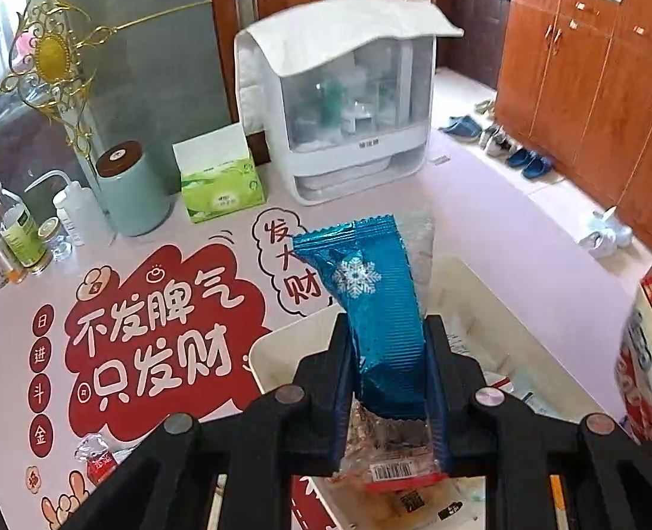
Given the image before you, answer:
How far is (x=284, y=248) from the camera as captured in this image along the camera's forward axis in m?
0.53

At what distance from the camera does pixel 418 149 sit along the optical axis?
0.58 metres

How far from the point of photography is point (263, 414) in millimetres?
77

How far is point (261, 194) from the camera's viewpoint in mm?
584

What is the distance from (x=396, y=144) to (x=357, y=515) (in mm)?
491

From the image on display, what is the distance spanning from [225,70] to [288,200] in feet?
0.84

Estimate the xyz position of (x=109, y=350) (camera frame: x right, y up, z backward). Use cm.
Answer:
(-30.3, -12.2, -43.6)

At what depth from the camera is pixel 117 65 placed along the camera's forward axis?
1.552 feet

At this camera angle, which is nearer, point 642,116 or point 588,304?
point 588,304

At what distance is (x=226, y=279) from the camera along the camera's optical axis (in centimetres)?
50.3

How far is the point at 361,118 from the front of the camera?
498 millimetres

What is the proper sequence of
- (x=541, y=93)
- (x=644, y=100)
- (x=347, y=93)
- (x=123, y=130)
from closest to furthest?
(x=347, y=93)
(x=123, y=130)
(x=644, y=100)
(x=541, y=93)

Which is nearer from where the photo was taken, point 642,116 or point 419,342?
point 419,342

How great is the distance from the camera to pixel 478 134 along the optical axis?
196.1cm

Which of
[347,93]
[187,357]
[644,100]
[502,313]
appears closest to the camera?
[502,313]

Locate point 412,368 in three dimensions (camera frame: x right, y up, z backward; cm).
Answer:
(2.4, -3.0, -9.8)

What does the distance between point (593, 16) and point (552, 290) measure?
5.295 feet

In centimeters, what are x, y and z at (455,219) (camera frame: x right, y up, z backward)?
(19.9, 7.0, -53.9)

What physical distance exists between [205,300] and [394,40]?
1.439ft

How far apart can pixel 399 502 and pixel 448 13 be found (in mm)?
3353

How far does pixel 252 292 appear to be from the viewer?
19.08 inches
